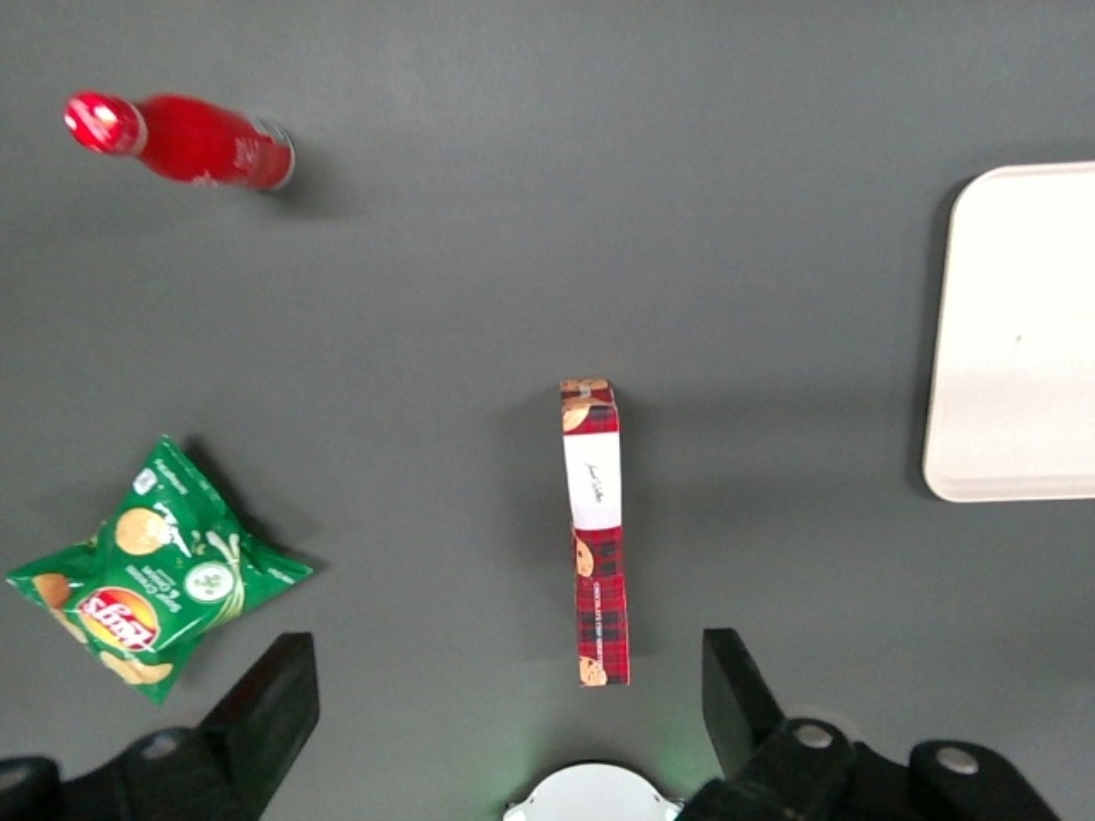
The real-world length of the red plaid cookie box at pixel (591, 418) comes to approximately 24.4 cm.
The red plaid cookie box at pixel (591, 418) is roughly 3.6 cm across.
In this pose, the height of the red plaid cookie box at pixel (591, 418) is 9.1 cm.
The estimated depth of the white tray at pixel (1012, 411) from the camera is 53.7 cm.
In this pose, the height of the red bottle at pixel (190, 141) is 18.0 cm.
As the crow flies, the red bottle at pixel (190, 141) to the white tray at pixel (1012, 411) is 62.4 cm.
